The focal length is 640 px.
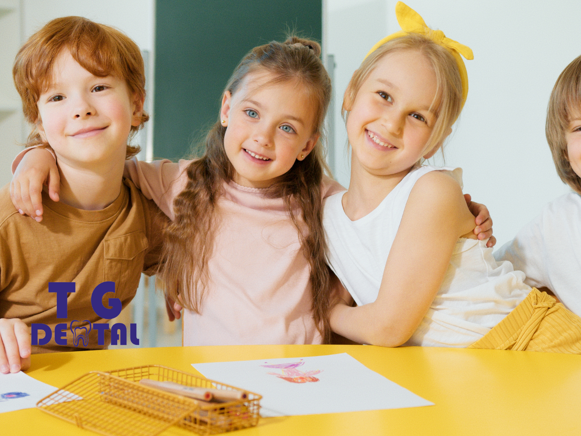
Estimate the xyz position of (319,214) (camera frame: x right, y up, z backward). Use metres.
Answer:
(0.06, 0.01, -1.30)

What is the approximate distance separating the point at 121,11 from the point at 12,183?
7.89 ft

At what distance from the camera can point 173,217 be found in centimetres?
126

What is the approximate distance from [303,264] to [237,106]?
34 centimetres

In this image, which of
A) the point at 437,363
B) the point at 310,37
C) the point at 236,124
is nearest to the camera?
the point at 437,363

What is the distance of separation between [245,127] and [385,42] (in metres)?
0.33

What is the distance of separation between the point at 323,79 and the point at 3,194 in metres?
0.63

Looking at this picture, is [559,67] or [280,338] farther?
[559,67]

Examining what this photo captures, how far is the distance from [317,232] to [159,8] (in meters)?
1.47

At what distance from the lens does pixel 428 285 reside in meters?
1.04

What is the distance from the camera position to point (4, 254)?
1096 mm

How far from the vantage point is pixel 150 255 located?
1.30m

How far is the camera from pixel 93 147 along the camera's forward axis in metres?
1.11

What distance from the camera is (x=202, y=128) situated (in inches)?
92.0

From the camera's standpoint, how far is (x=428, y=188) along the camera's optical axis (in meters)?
1.09

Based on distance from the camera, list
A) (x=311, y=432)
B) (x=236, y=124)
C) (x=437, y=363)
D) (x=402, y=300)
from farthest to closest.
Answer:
(x=236, y=124), (x=402, y=300), (x=437, y=363), (x=311, y=432)

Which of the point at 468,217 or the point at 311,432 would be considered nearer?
the point at 311,432

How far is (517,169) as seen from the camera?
2.64 meters

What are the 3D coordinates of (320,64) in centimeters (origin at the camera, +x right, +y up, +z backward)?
(6, 31, -131)

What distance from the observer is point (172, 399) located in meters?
0.60

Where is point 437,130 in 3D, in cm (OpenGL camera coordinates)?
(27, 16, -118)

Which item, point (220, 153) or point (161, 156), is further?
point (161, 156)

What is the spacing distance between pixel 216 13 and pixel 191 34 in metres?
0.13
